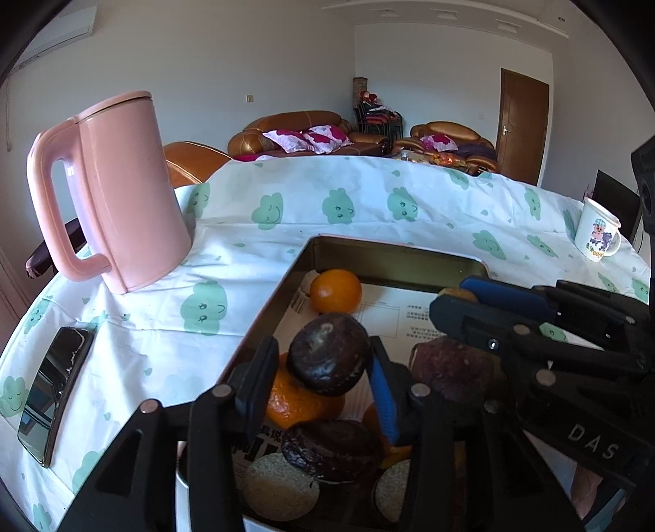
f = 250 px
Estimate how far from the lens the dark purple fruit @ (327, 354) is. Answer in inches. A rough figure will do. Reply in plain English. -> Relative to the camera, the dark purple fruit @ (327, 354) sits at a depth of 4 in.
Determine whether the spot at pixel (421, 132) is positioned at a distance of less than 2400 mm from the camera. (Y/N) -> N.
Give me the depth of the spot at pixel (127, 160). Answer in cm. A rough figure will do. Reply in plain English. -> In this image, the depth of the spot at pixel (127, 160) is roughly 17 cm.
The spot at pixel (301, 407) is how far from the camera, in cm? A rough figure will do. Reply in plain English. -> Relative to the camera, the spot at pixel (301, 407) sits at a depth of 11 cm.
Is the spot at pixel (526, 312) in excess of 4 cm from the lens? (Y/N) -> Y.
